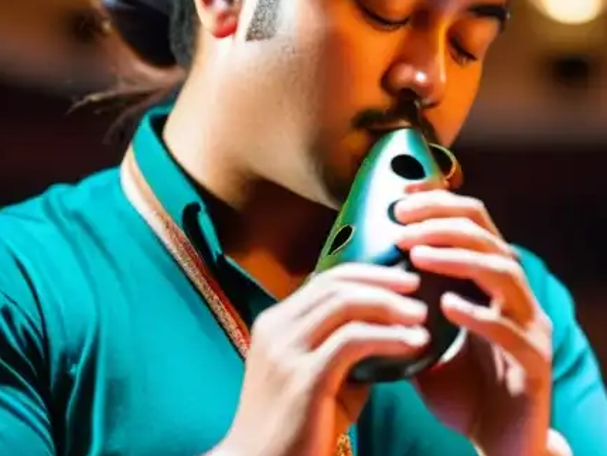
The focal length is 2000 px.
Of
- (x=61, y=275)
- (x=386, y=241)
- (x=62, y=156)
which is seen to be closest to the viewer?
(x=386, y=241)

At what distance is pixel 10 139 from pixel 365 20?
11.3 feet

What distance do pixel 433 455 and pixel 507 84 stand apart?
3.41 m

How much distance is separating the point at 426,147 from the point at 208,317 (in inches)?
9.2

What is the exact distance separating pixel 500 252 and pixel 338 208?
0.64 ft

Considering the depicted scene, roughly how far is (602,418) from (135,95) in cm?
54

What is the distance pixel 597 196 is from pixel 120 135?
3084mm

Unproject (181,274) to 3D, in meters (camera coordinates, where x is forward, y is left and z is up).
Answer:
(1.39, 0.08, -0.03)

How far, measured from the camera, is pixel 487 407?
48.0 inches

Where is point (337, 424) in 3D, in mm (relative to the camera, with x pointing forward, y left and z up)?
(1176, -20, -115)

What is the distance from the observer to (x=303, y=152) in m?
1.30

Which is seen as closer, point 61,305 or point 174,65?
point 61,305

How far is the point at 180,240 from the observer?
1.40 meters

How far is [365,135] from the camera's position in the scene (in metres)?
1.28

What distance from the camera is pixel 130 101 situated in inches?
71.6

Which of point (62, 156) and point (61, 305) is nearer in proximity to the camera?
point (61, 305)

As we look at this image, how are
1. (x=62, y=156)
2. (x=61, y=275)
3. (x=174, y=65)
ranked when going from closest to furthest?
1. (x=61, y=275)
2. (x=174, y=65)
3. (x=62, y=156)

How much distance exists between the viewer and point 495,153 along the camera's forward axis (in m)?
4.72

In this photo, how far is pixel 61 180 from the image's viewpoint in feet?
15.5

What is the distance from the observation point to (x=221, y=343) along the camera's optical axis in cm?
135

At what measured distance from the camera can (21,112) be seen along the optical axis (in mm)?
4707

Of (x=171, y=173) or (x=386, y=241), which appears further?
(x=171, y=173)

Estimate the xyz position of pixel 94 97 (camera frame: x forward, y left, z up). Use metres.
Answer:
(1.76, 0.18, 0.11)
